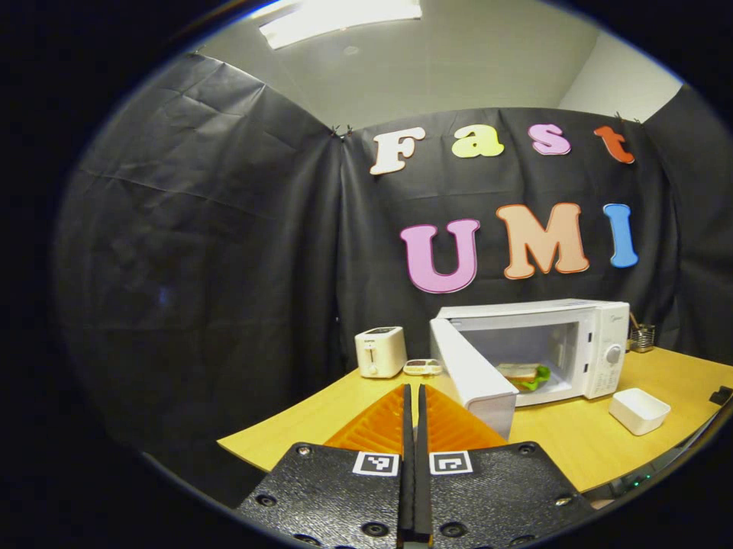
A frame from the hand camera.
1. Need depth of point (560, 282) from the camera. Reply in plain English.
Looks like 67.3 cm.
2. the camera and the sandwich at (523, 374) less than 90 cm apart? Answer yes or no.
Yes
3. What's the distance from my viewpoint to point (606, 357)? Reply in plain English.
About 26.8 cm from the camera.
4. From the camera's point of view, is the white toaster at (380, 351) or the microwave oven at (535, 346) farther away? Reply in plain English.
I think the white toaster.
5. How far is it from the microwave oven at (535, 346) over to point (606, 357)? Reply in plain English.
That's roughly 25.6 cm.
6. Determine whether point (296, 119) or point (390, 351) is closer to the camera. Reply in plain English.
Point (390, 351), by the look of it.
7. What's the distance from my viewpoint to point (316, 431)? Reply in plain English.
It's 38.0 cm away.
